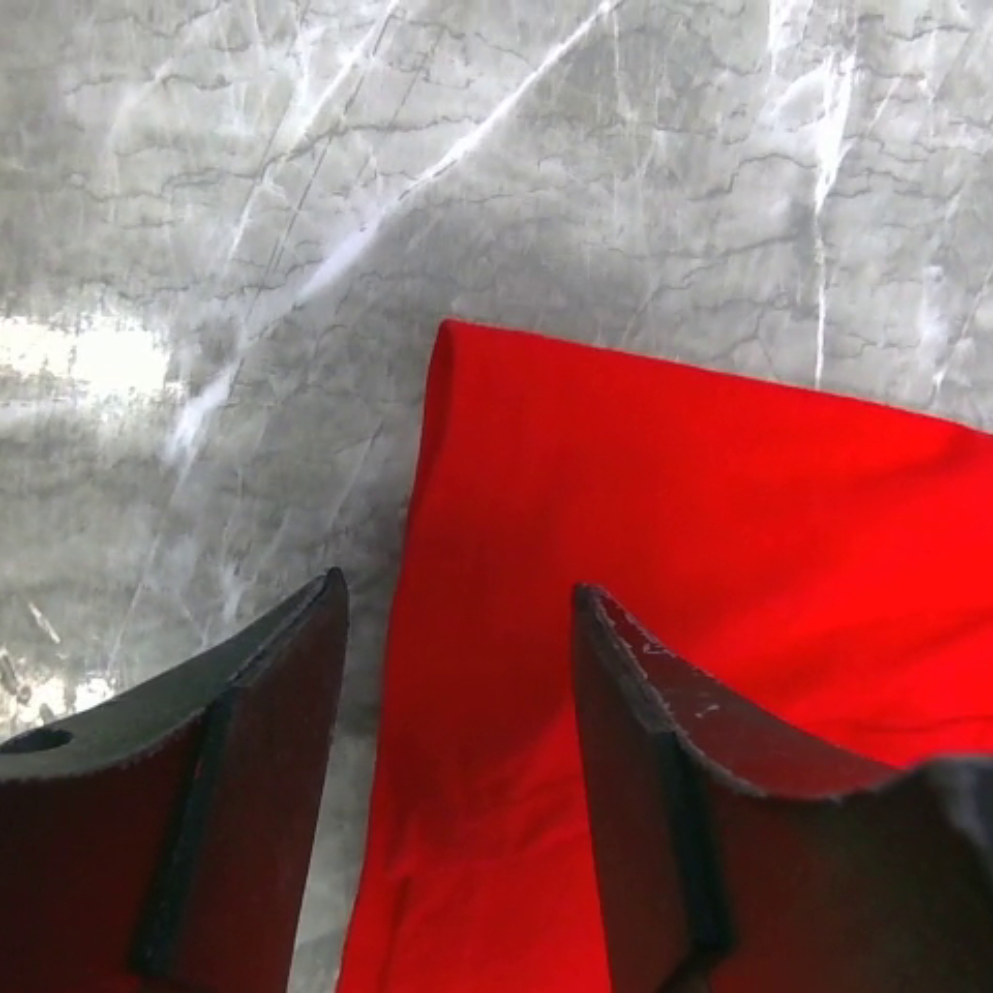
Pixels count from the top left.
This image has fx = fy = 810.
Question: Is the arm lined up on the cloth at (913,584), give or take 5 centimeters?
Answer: No.

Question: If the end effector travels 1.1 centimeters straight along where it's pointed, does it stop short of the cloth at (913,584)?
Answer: Yes.

